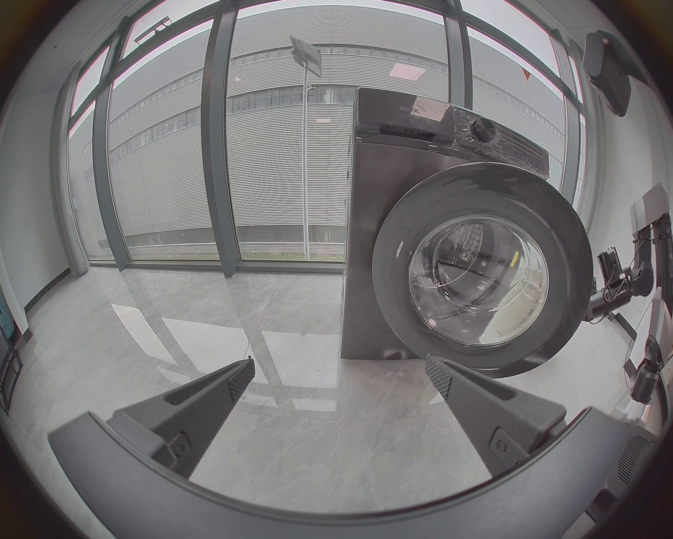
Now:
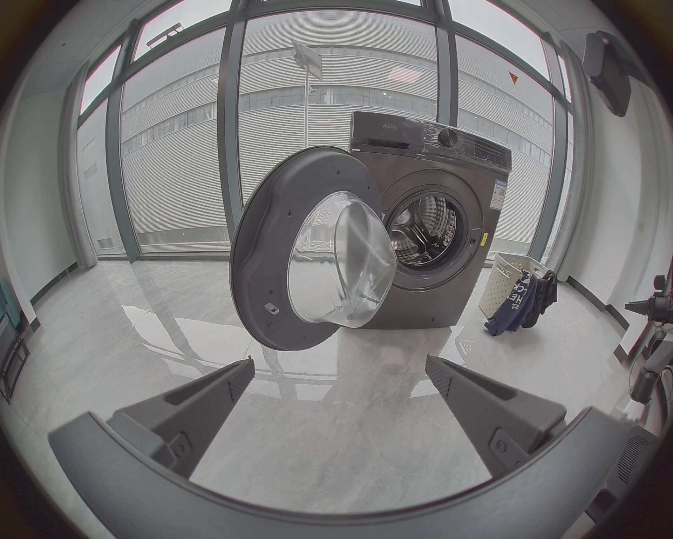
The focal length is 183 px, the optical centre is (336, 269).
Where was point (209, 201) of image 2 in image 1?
[196, 206]
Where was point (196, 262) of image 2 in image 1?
[184, 271]
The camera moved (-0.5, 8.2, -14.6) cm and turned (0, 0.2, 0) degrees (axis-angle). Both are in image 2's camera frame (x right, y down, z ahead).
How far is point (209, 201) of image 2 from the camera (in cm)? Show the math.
Match in image 1: (196, 206)
Lens distortion: too large to triangulate
Depth by eye: about 122.2 cm
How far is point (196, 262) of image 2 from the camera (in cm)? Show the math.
Match in image 1: (184, 271)
Lens distortion: too large to triangulate
Depth by eye: about 136.4 cm
